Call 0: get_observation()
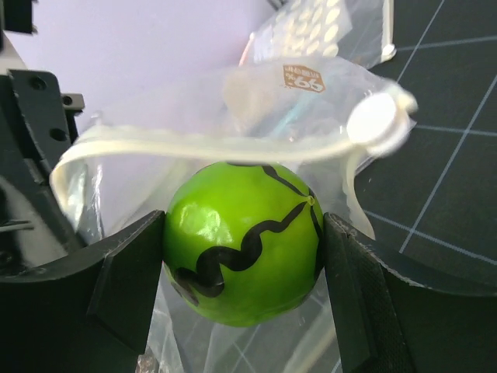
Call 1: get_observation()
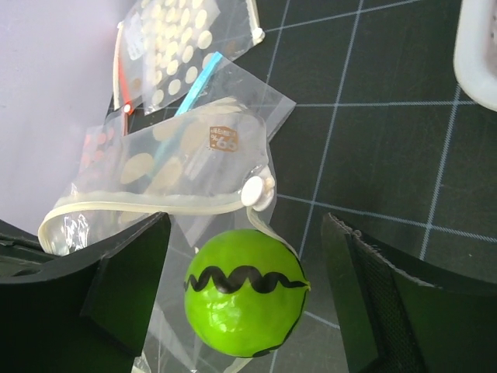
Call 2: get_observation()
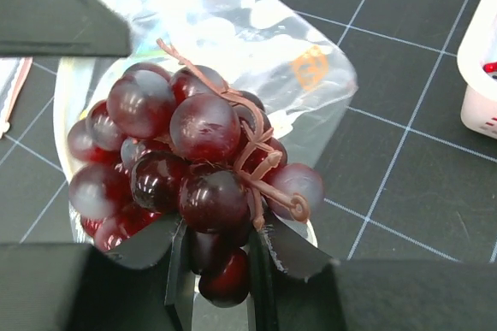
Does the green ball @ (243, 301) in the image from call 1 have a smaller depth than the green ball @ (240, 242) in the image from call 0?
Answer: no
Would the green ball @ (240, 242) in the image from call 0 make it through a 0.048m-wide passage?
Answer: no
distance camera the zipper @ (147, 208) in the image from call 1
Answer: 0.15m
